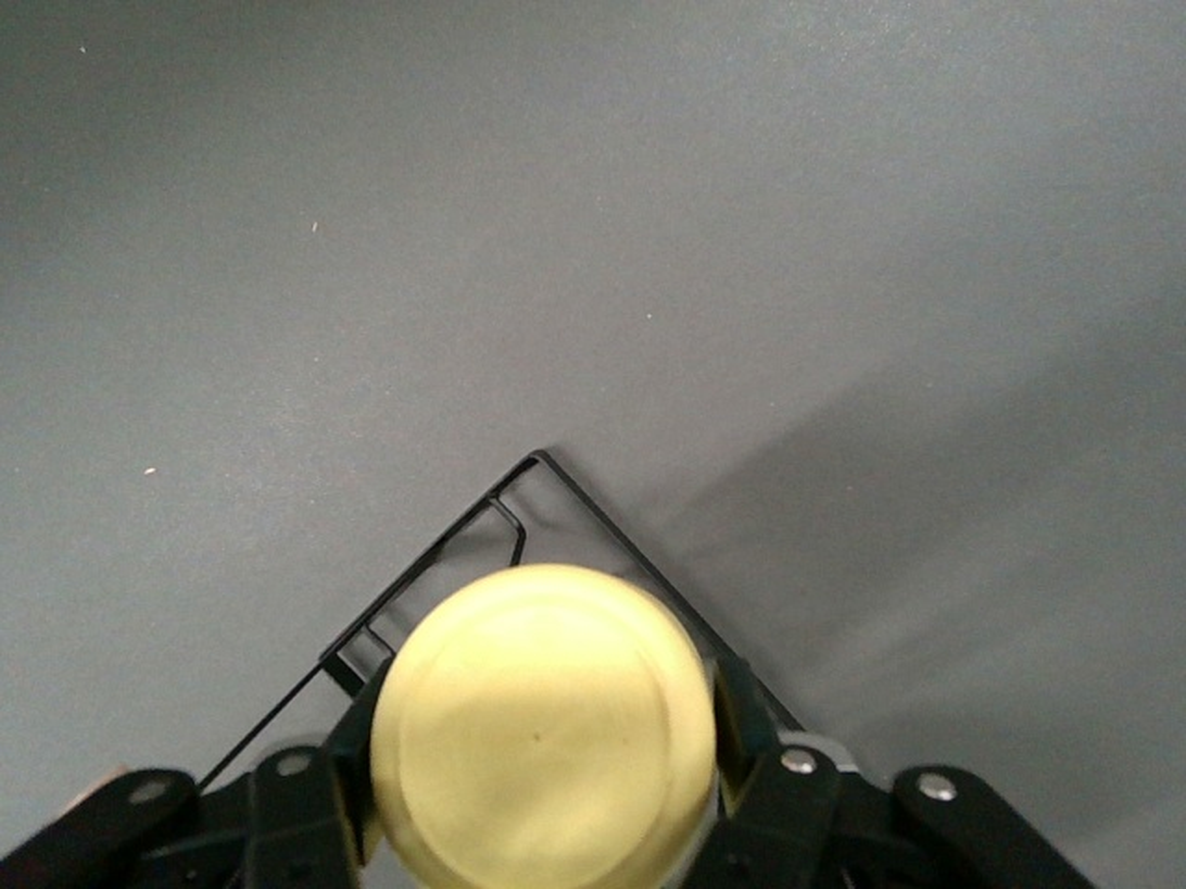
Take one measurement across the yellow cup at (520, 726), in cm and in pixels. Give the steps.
Real span: about 6.1 cm
Edge pixels: (373, 726), (714, 726)
Apparent span = 714 - 373 = 341 px
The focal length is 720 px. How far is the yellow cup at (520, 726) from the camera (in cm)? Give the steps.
Depth = focal length * real span / apparent span = 720 * 6.1 / 341 = 12.9 cm
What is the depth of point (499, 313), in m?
0.278
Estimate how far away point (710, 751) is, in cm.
12.6
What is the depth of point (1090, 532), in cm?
27.1
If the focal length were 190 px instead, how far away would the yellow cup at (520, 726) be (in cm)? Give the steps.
Depth = focal length * real span / apparent span = 190 * 6.1 / 341 = 3.4 cm
